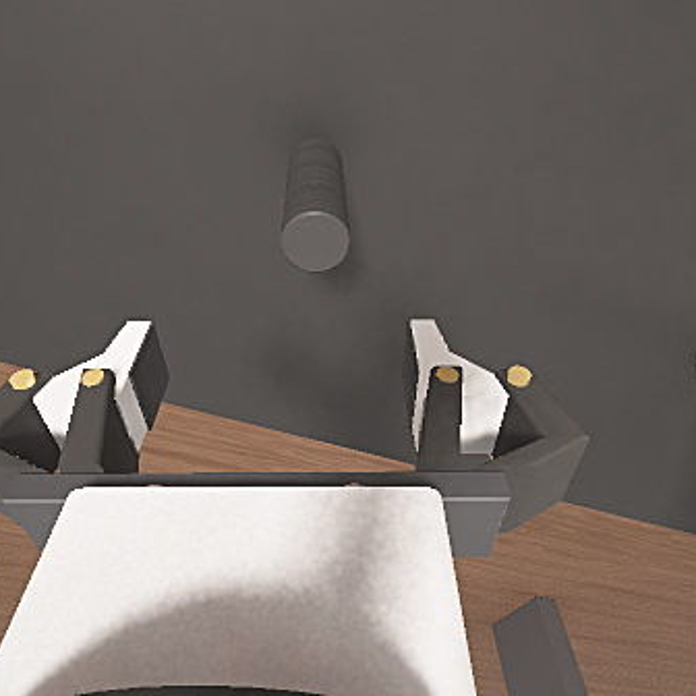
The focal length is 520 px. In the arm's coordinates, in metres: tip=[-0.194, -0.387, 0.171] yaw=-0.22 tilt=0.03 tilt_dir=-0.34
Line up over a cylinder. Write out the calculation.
Cylinder: at (315, 208)
Spot straight below the gripper: (298, 121)
Gap right in the image ≈ 0.008 m
Gap up in the image ≈ -0.008 m
Image right, in the arm's axes = (cos(yaw), sin(yaw)) = (cos(-0.22), sin(-0.22)) = (0.976, -0.218)
Image up, in the arm's axes = (-sin(yaw), cos(yaw)) = (0.218, 0.976)
Move = gap right * image right + gap up * image up = 0.008 * (0.976, -0.218) + (-0.008) * (0.218, 0.976) = (0.006, -0.010) m
Target = tip + move = (-0.194, -0.387) + (0.006, -0.010) = (-0.188, -0.397) m
Length of the move = sqrt(0.006^2 + (-0.010)^2) = 0.012 m
Lined up before the move (within 0.02 m)? 0.012 < 0.02, so yes
